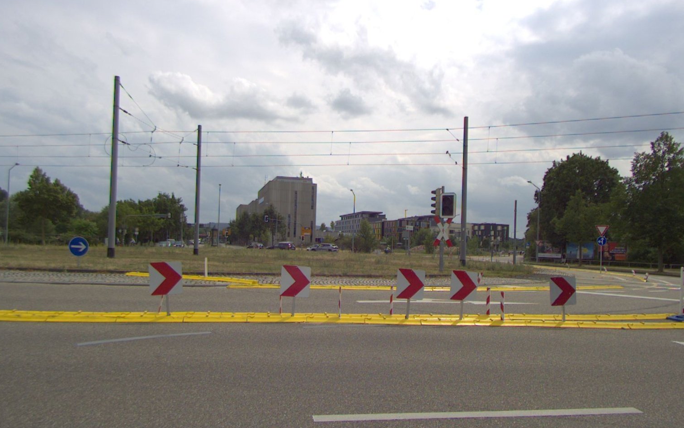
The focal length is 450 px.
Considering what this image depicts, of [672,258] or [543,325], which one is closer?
[543,325]

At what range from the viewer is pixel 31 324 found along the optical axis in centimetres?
654

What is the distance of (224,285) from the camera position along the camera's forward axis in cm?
1167

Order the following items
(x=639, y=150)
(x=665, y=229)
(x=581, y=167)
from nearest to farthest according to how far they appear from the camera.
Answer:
(x=665, y=229), (x=639, y=150), (x=581, y=167)

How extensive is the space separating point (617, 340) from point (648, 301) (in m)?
6.97

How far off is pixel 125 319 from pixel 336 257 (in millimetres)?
22169

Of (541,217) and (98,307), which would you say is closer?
(98,307)

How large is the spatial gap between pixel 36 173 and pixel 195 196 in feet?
142

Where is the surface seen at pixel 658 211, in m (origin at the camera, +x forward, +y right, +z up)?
(43.51, 30.33, 0.13)

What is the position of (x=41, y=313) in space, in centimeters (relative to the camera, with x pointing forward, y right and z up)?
(748, -517, -164)

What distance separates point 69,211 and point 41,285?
2352 inches

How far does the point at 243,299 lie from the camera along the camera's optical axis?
998cm

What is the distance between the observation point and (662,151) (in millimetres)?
45470

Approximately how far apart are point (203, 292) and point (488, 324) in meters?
6.65

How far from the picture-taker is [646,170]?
47516mm

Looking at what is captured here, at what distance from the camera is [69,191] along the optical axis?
205 feet

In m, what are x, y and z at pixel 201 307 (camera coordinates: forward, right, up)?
(8.53, -2.74, -1.75)

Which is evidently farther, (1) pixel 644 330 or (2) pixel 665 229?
(2) pixel 665 229

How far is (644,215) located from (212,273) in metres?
44.2

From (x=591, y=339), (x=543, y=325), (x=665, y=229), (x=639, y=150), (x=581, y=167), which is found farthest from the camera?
(x=581, y=167)

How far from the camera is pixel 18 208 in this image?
194 feet

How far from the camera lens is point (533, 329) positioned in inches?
305

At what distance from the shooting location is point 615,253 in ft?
206
